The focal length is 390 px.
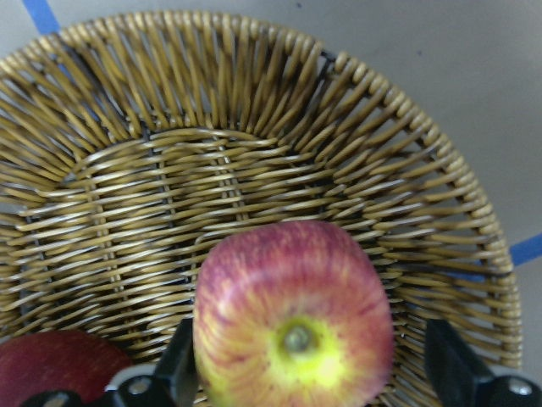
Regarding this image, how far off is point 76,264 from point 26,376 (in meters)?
0.05

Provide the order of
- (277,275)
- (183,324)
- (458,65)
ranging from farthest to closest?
(458,65), (183,324), (277,275)

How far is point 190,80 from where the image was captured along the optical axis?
6.18 inches

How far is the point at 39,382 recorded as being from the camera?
13.6cm

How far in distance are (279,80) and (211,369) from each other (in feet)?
0.35

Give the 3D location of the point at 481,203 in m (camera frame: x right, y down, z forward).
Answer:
(0.076, 0.000, 0.144)

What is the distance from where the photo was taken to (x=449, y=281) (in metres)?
0.16

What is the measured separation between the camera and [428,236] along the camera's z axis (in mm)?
161

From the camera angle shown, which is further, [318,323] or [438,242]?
[438,242]

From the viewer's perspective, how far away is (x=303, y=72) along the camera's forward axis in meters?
0.15

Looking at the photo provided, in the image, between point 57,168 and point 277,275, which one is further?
point 57,168

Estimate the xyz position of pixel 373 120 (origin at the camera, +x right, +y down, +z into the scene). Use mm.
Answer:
(38, -32, 152)

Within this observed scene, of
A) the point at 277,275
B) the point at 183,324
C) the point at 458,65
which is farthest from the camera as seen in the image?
the point at 458,65

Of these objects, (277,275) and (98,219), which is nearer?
(277,275)

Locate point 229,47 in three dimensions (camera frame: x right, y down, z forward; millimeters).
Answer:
(-17, -57, 145)

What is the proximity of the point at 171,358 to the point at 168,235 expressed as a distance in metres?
0.07

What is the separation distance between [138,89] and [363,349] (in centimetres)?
12.9

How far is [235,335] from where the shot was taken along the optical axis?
11.9 cm

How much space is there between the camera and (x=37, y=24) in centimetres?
16.8

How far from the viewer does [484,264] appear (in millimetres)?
148

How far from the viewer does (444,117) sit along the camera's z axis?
0.17 metres
